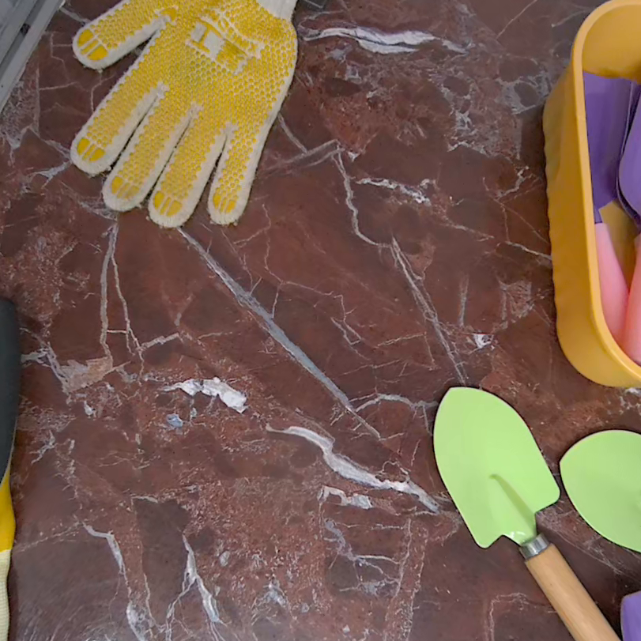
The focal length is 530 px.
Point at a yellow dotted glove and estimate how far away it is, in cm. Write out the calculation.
Pixel: (200, 93)
Endpoints: (77, 34), (286, 90)
Apparent size = √((286 - 77)² + (90 - 34)²) = 216 px
True size ≈ 15.2 cm
Distance = focal length · true size / apparent size = 530 · 15.2 / 216 = 37.3 cm
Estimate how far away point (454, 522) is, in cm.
36.0
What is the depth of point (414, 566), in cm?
35.4
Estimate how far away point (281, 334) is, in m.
0.367
